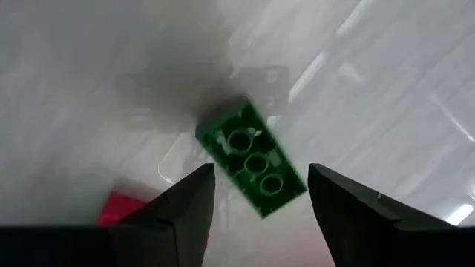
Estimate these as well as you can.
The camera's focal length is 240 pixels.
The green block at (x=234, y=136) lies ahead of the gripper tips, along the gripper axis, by 12 millimetres.
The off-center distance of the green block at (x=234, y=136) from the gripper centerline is 12 millimetres left.
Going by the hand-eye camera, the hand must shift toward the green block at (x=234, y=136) up.
